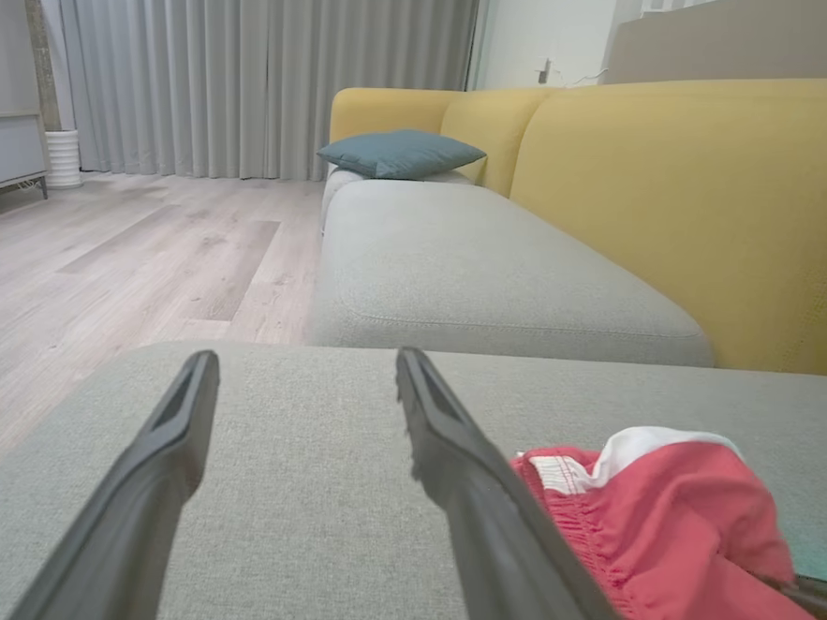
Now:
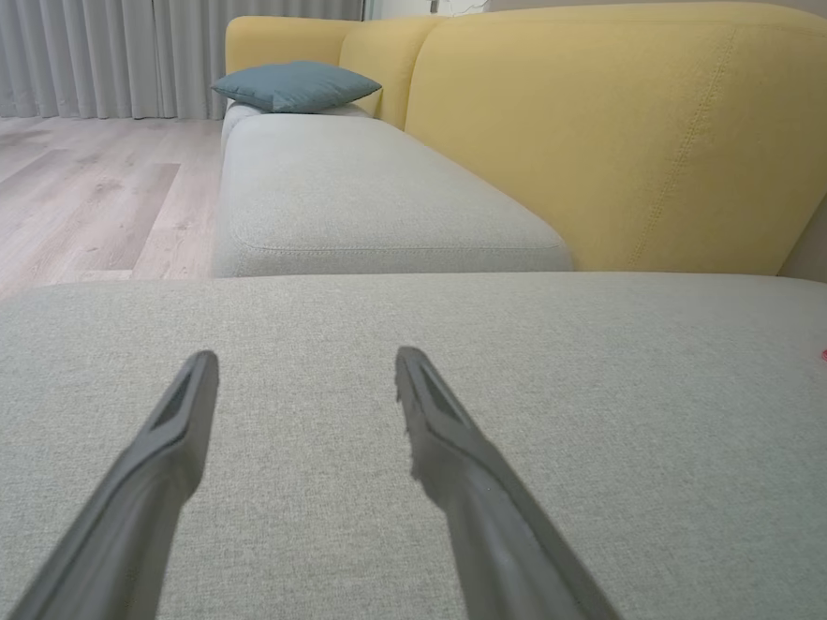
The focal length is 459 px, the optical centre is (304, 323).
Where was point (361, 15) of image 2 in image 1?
[464, 85]
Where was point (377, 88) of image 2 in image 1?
[482, 156]
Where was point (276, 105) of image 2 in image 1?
[379, 171]
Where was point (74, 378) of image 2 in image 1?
hidden
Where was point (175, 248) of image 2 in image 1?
[271, 303]
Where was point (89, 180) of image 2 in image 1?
[197, 233]
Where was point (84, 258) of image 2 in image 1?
[188, 307]
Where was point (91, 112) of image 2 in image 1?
[203, 172]
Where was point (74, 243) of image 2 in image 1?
[179, 292]
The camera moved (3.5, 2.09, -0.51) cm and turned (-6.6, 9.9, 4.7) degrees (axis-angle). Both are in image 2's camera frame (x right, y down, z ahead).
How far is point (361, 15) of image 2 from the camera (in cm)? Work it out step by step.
Same point in image 1: (464, 85)
Lens distortion: small
Corrected for the turn = (464, 85) rotated by (6.6, -9.9, -4.7) degrees = (365, 15)
Shift in x = 365 − 361 = 4 px, too small to triangulate
Estimated depth ≈ 322.4 cm
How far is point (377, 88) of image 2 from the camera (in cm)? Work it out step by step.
Same point in image 1: (482, 156)
Lens distortion: small
Corrected for the turn = (482, 156) rotated by (6.6, -9.9, -4.7) degrees = (386, 92)
Shift in x = 386 − 377 = 9 px, too small to triangulate
Estimated depth ≈ 172.6 cm
